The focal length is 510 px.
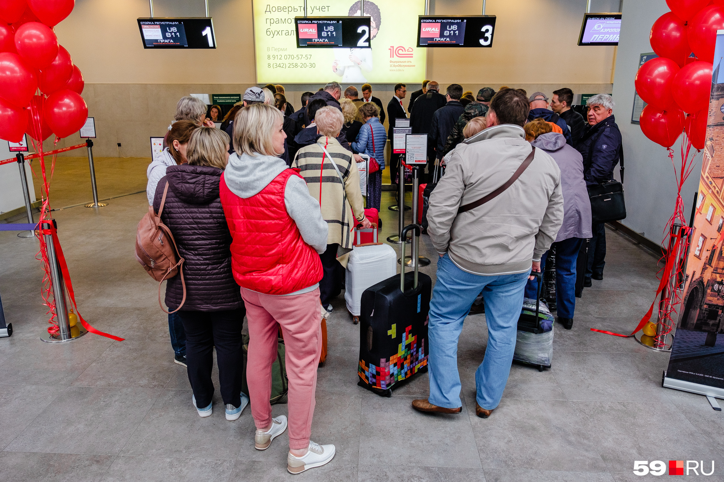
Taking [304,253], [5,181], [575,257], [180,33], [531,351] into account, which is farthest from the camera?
[180,33]

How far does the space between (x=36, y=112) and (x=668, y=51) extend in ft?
13.7

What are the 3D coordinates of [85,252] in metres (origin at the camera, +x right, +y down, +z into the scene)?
(-2.98, 0.12, 5.48)

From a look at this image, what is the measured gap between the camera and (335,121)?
342 centimetres

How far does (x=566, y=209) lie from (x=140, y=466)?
2993mm

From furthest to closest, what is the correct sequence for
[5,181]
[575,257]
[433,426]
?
[5,181], [575,257], [433,426]

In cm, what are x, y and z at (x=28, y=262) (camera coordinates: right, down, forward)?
(-337, 22, 514)

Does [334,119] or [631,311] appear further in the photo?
[631,311]

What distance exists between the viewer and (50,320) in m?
3.65

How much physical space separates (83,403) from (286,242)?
67.1 inches

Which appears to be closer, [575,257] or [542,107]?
[575,257]

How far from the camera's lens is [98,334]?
12.0ft

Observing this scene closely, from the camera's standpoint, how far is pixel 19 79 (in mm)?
3092

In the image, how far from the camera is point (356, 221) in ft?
12.2

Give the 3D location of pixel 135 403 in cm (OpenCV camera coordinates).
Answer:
(-126, 91, 283)

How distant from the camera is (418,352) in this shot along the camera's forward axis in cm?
300

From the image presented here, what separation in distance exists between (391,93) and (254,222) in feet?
33.2

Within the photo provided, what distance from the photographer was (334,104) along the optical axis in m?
5.36

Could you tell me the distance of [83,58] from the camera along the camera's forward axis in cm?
1184

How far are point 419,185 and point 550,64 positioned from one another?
7126 mm

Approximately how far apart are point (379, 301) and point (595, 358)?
165 cm

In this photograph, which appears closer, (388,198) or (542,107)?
(542,107)

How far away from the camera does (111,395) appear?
9.54 ft
